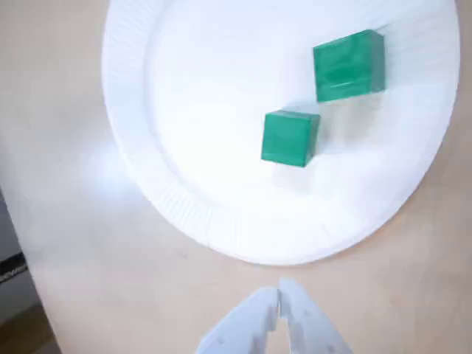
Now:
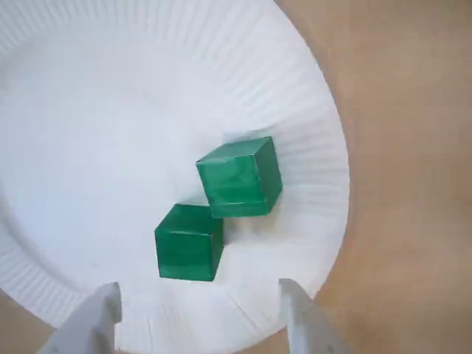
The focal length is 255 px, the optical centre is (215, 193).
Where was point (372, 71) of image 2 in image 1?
out of view
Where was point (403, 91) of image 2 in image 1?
out of view
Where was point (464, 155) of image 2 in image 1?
out of view
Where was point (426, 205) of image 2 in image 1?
out of view
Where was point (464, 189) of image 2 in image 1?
out of view
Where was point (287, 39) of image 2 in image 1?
out of view
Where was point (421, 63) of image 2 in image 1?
out of view
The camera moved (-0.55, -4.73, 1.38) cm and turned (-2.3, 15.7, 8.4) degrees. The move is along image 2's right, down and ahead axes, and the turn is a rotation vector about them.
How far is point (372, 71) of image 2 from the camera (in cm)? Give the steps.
Same point in image 1: out of view, so can't triangulate
Depth by eye ≈ 9.2 cm
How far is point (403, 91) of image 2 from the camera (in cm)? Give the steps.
Same point in image 1: out of view, so can't triangulate
Depth by eye ≈ 9.3 cm
